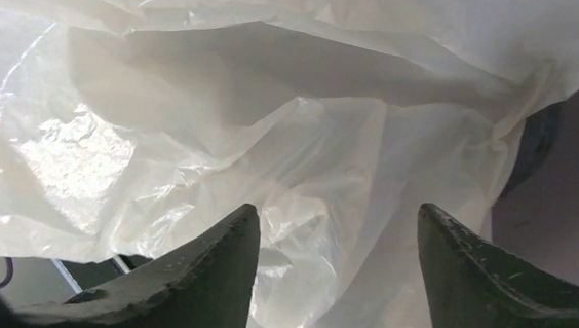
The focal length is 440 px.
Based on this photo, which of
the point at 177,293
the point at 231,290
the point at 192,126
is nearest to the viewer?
the point at 177,293

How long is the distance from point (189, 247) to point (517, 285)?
6.8cm

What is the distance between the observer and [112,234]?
19.4 centimetres

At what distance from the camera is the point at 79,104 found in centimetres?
17.9

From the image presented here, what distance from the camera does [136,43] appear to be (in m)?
0.174

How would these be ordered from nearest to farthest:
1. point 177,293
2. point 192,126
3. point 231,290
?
point 177,293 < point 231,290 < point 192,126

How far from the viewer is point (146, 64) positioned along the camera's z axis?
0.176 m

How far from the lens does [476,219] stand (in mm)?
191

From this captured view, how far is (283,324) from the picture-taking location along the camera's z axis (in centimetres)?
18.1

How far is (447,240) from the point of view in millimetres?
102

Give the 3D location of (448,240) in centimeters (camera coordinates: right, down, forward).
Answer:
(3.8, 1.8, 10.2)

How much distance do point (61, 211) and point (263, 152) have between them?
0.088 meters

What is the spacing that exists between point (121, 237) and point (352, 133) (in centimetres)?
10.6

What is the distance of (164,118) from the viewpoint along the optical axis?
174 mm

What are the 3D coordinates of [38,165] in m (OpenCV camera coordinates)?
(-0.100, 0.000, 0.189)

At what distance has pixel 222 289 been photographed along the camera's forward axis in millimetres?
99

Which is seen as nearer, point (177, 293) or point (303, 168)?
point (177, 293)

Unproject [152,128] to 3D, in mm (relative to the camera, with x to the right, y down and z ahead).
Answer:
(-52, -14, 175)

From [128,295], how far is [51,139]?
134 millimetres

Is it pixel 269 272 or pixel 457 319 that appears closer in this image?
pixel 457 319

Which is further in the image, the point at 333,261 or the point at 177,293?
the point at 333,261

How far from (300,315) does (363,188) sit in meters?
0.057

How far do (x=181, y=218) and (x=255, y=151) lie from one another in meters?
0.044
